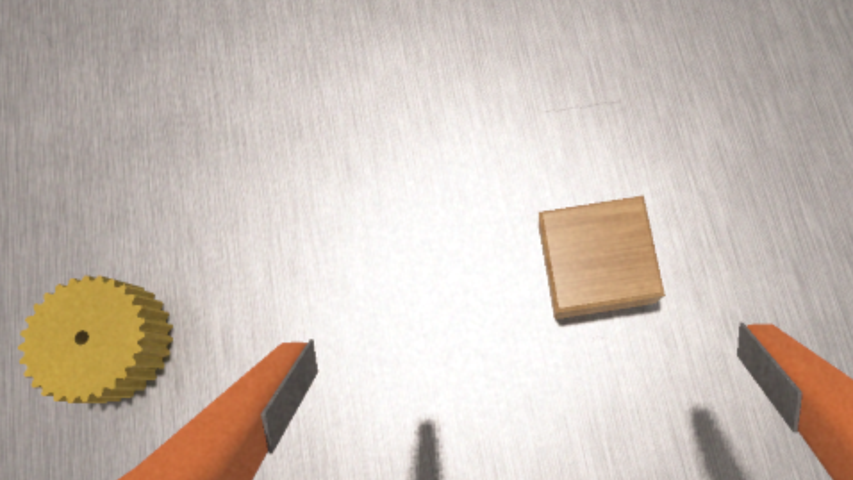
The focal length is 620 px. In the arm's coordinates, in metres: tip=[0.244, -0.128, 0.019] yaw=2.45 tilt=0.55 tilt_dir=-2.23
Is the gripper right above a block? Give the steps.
Block: at (600, 257)
Where the gripper would land: (529, 369)
Offset right in the image ≈ 0.028 m
Offset up in the image ≈ 0.039 m
Image right, in the arm's axes = (cos(yaw), sin(yaw)) = (cos(2.45), sin(2.45)) = (-0.770, 0.638)
Image up, in the arm's axes = (-sin(yaw), cos(yaw)) = (-0.638, -0.770)
Move = offset right * image right + offset up * image up = 0.028 * (-0.770, 0.638) + 0.039 * (-0.638, -0.770) = (-0.046, -0.012) m
Target = tip + move = (0.244, -0.128) + (-0.046, -0.012) = (0.198, -0.140) m
Length of the move = sqrt((-0.046)^2 + (-0.012)^2) = 0.048 m
Lined up (within 0.02 m)? 0.048 >= 0.02, so no
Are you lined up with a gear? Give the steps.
Gear: at (95, 341)
Where the gripper would land: (529, 369)
Offset right in the image ≈ -0.163 m
Offset up in the image ≈ 0.015 m
Image right, in the arm's axes = (cos(yaw), sin(yaw)) = (cos(2.45), sin(2.45)) = (-0.770, 0.638)
Image up, in the arm's axes = (-sin(yaw), cos(yaw)) = (-0.638, -0.770)
Move = offset right * image right + offset up * image up = -0.163 * (-0.770, 0.638) + 0.015 * (-0.638, -0.770) = (0.116, -0.116) m
Target = tip + move = (0.244, -0.128) + (0.116, -0.116) = (0.360, -0.244) m
Length of the move = sqrt(0.116^2 + (-0.116)^2) = 0.164 m
Lined up (within 0.02 m)? 0.164 >= 0.02, so no
